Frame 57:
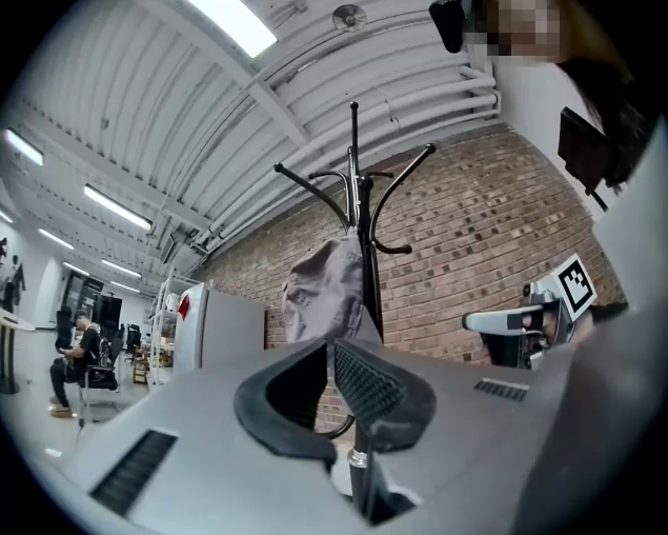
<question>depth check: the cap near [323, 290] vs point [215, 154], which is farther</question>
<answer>point [215, 154]</answer>
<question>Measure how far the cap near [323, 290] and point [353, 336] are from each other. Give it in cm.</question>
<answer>8.0 cm</answer>
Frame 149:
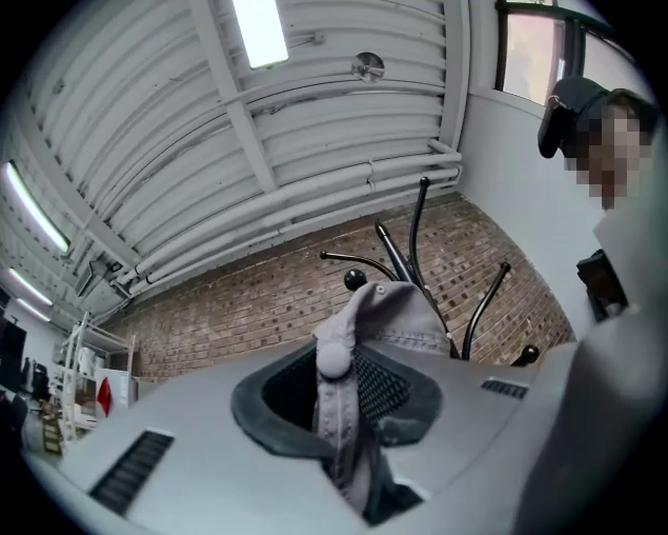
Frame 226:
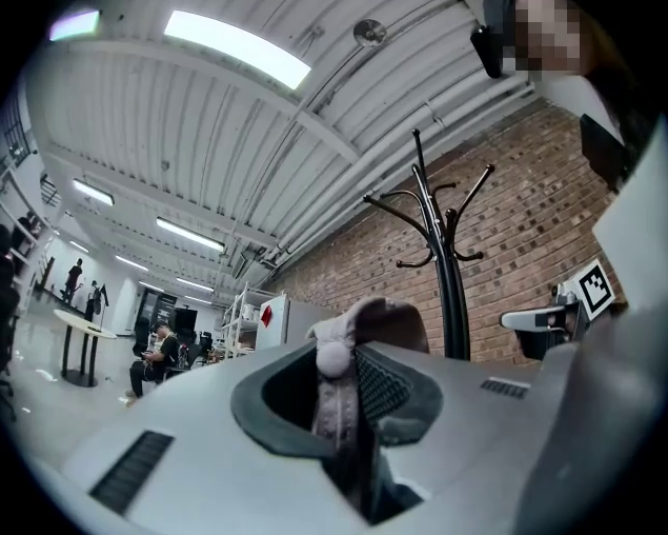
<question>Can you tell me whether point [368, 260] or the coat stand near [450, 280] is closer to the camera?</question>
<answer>the coat stand near [450, 280]</answer>
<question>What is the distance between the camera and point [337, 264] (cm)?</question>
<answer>179.7 cm</answer>
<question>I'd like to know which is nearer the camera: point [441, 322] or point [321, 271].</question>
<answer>point [441, 322]</answer>
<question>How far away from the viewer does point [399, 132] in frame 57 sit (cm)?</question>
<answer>103.5 cm</answer>
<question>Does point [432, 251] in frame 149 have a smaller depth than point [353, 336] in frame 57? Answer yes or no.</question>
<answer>no</answer>
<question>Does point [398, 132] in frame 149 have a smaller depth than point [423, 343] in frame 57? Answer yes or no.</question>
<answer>no</answer>
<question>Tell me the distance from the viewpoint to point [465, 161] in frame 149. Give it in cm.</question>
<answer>127.3 cm</answer>
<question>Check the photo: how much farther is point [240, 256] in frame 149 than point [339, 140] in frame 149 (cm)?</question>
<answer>22.3 cm</answer>
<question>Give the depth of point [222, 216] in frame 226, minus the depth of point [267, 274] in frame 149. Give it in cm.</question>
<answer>97.1 cm</answer>
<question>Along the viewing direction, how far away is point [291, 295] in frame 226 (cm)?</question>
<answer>241.9 cm</answer>
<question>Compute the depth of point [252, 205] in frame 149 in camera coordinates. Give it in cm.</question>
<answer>102.0 cm</answer>
